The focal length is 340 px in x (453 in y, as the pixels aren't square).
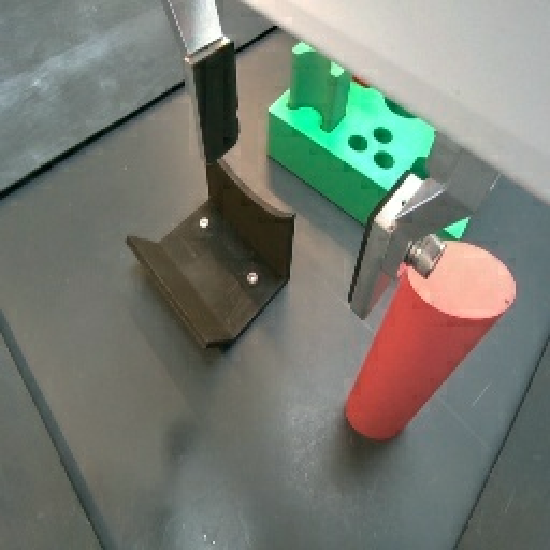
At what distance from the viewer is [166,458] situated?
26.8 cm

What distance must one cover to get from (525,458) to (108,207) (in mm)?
433

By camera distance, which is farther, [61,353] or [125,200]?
[125,200]

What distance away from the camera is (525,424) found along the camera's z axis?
271mm

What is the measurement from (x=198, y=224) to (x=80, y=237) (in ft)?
0.42

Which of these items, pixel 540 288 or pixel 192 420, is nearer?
pixel 192 420

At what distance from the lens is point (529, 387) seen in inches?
11.54

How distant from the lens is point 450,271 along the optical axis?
166mm

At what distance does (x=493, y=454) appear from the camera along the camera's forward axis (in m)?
0.27

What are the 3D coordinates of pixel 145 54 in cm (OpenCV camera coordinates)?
(-19.5, -26.1, 52.4)

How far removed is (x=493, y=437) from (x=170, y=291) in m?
0.29

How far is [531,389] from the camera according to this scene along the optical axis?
0.945 feet

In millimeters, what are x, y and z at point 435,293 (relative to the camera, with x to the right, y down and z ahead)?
(80, 7, 160)

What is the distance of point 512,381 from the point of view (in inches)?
11.88

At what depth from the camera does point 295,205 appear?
391 mm

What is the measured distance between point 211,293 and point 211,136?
0.18m

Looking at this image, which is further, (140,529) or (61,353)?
(61,353)

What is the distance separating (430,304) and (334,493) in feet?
0.52

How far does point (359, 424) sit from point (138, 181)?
318 mm

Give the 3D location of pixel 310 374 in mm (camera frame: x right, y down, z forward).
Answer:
(37, 67, 301)

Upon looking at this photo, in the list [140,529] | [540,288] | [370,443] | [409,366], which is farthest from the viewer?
[540,288]

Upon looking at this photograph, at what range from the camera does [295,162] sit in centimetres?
40.2

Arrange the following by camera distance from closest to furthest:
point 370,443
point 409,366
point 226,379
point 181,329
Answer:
point 409,366, point 370,443, point 226,379, point 181,329
